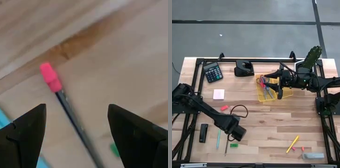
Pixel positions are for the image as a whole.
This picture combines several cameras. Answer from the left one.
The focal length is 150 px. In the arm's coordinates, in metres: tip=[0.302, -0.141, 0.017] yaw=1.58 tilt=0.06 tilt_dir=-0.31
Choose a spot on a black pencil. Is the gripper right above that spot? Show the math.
Black pencil: pixel (67, 109)
Spot straight below the gripper: (78, 91)
Error right in the image ≈ -0.009 m
Error up in the image ≈ -0.018 m
Image right, in the arm's axes = (cos(yaw), sin(yaw)) = (cos(1.58), sin(1.58)) = (-0.009, 1.000)
Image up, in the arm's axes = (-sin(yaw), cos(yaw)) = (-1.000, -0.009)
Move = error right × image right + error up × image up = -0.009 × (-0.009, 1.000) + (-0.018) × (-1.000, -0.009) = (0.018, -0.009) m
New position = tip + move = (0.302, -0.141) + (0.018, -0.009) = (0.320, -0.150) m
Length of the move = √(0.018² + (-0.009)²) = 0.02012 m
Lined up (within 0.02 m)? 0.02012 ≥ 0.02, so no
